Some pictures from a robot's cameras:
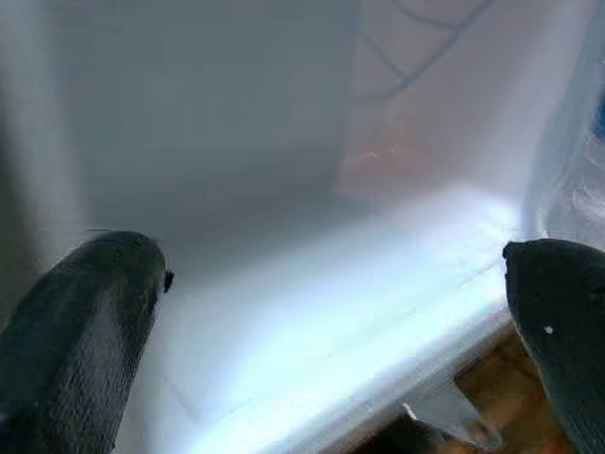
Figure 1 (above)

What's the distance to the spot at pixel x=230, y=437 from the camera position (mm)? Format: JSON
{"answer_mm": 260}
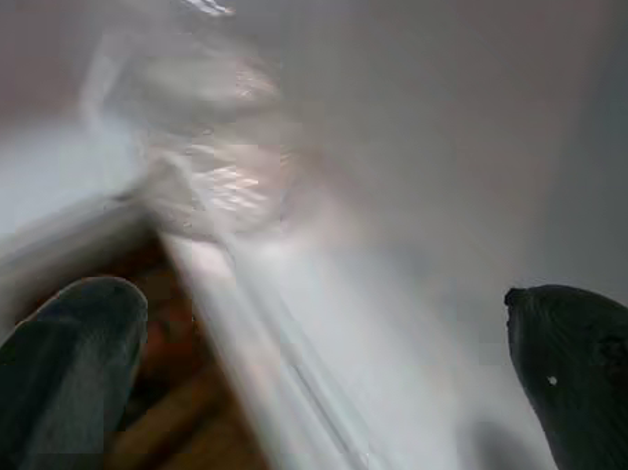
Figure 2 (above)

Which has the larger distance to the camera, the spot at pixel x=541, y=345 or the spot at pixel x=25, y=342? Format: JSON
{"answer": "spot at pixel x=541, y=345"}
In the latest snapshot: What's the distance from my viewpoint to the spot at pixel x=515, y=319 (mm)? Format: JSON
{"answer_mm": 98}
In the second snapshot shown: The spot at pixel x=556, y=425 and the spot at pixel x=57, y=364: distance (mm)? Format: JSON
{"answer_mm": 72}
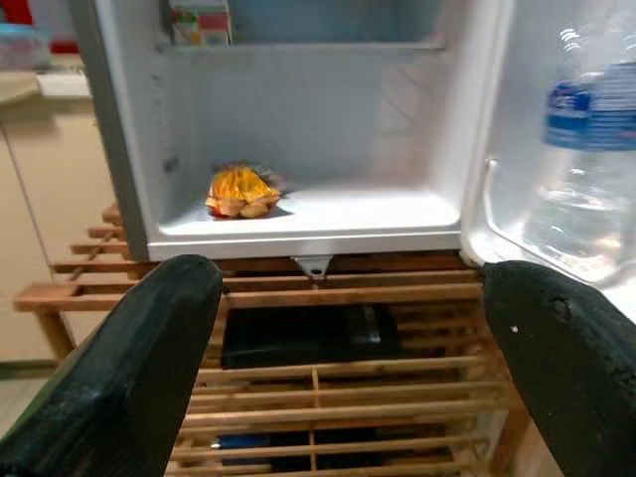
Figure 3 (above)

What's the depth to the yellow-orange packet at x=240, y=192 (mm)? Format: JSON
{"answer_mm": 458}
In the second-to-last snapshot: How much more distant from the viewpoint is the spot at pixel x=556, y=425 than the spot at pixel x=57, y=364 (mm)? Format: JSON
{"answer_mm": 21}
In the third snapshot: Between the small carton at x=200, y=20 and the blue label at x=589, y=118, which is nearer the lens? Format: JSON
{"answer": "blue label"}
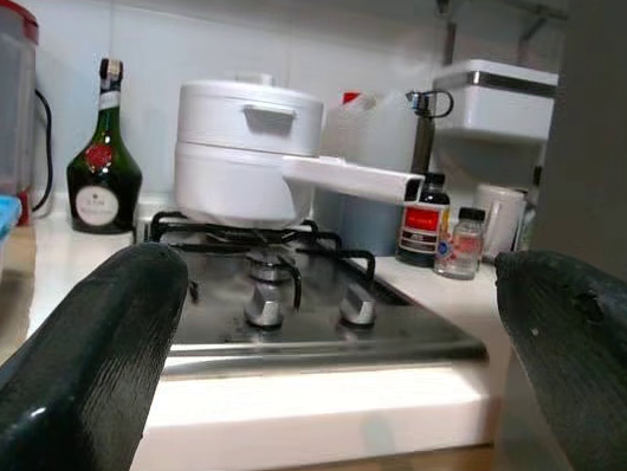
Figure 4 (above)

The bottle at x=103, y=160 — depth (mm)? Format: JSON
{"answer_mm": 629}
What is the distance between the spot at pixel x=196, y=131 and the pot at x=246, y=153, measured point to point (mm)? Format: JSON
{"answer_mm": 68}
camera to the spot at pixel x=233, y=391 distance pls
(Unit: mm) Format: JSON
{"answer_mm": 293}
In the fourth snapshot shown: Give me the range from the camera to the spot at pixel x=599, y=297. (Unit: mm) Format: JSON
{"answer_mm": 74}
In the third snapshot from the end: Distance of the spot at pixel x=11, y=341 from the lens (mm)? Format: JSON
{"answer_mm": 69}
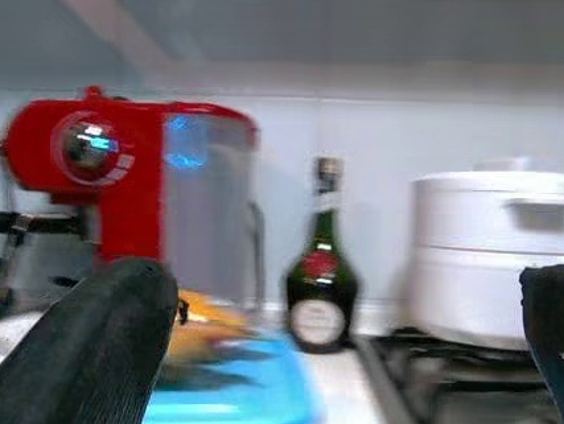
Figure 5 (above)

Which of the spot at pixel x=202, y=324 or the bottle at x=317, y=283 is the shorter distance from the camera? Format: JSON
{"answer": "spot at pixel x=202, y=324"}
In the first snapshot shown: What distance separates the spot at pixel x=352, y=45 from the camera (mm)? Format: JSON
{"answer_mm": 453}
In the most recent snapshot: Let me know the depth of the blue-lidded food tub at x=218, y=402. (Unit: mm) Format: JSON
{"answer_mm": 236}
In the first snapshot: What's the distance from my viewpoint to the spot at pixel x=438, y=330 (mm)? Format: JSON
{"answer_mm": 337}
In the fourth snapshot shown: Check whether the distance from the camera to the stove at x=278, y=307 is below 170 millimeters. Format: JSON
{"answer": false}
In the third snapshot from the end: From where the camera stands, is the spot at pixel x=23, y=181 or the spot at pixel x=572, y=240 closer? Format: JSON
{"answer": "spot at pixel x=572, y=240"}
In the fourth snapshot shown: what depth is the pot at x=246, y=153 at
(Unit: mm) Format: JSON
{"answer_mm": 556}
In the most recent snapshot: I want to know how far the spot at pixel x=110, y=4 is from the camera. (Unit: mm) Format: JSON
{"answer_mm": 773}
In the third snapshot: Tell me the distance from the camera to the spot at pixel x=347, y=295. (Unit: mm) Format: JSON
{"answer_mm": 397}
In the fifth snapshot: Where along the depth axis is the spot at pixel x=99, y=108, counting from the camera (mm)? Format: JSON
{"answer_mm": 532}
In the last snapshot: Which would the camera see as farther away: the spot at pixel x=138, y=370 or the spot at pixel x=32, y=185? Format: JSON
{"answer": "spot at pixel x=32, y=185"}
